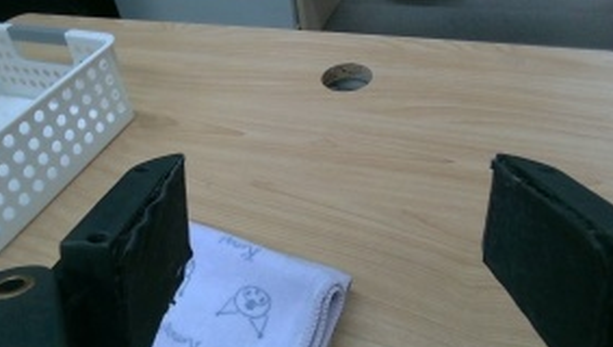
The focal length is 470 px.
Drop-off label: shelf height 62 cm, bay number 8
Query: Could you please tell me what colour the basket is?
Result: The basket is white.
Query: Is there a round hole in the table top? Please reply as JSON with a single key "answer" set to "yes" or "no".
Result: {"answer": "yes"}
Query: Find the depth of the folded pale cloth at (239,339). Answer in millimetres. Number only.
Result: 247
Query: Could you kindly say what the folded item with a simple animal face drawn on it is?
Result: A folded cloth
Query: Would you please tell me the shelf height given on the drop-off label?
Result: 62 cm
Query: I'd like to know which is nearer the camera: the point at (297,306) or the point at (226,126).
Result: point at (297,306)
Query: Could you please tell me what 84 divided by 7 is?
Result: 12
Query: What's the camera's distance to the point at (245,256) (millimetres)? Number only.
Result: 274
